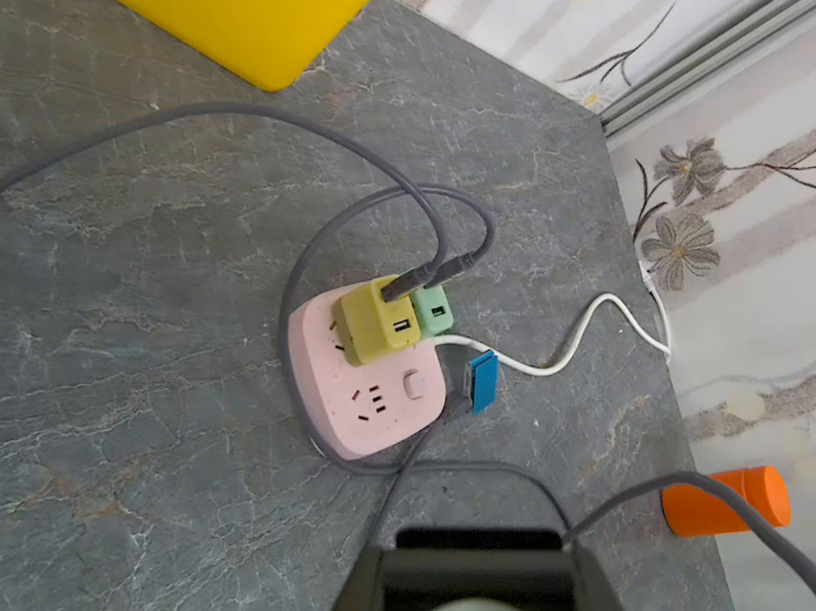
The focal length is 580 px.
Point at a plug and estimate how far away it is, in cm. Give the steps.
Position in the image: (375, 326)
Edges: (339, 334), (413, 304)
Apparent span = √((413 − 339)² + (334 − 304)²) = 80 px
Actual span ≈ 4.8 cm
Depth = focal length × actual span ÷ apparent span = 580 × 4.8 ÷ 80 = 34.8 cm
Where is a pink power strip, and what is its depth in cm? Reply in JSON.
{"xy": [368, 405], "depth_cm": 35.4}
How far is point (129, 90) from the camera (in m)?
0.345
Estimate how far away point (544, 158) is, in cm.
68.4
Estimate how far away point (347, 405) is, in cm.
34.3
